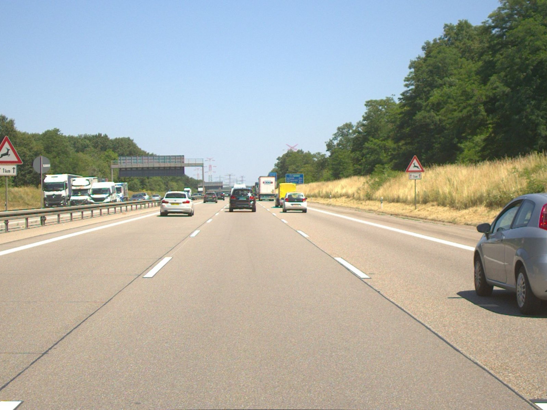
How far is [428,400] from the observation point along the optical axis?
8439mm

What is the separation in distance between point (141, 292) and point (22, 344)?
5.77 meters

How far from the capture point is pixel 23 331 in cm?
1228

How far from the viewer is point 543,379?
940 cm

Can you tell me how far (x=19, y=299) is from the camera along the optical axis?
1582cm

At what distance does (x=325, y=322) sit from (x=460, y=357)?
290 cm

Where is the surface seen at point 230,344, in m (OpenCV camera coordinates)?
(-0.42, 1.35, 11.42)

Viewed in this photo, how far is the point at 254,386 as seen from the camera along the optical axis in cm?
900

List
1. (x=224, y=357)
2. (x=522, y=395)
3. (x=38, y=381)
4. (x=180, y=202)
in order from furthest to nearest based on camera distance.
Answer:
(x=180, y=202), (x=224, y=357), (x=38, y=381), (x=522, y=395)

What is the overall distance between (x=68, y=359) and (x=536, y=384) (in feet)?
13.2

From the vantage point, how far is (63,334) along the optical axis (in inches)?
478

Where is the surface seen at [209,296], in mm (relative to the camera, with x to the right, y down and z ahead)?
(-901, 1278, 16482)

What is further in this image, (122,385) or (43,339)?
(43,339)

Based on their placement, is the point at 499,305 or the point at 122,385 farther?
the point at 499,305

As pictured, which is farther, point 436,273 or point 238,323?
point 436,273

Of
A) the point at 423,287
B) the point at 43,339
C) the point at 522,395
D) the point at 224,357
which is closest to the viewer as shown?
the point at 522,395

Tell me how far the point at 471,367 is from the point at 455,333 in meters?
2.39

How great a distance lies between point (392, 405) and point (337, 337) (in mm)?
3806

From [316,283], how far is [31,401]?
1084cm

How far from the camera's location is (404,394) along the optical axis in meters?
8.63

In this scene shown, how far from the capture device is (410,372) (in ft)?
31.9

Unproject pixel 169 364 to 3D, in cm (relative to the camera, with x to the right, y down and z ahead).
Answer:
(-90, 136, 1007)

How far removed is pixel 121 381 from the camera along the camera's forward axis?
9176 millimetres
